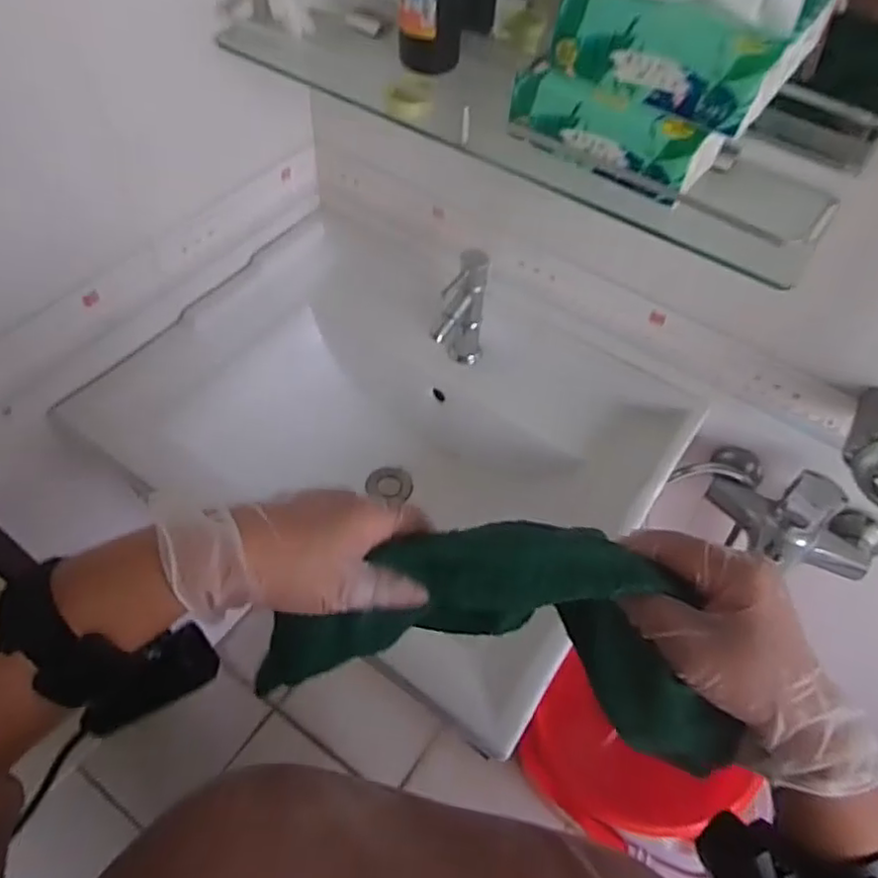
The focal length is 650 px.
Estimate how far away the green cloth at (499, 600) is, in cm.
37.0
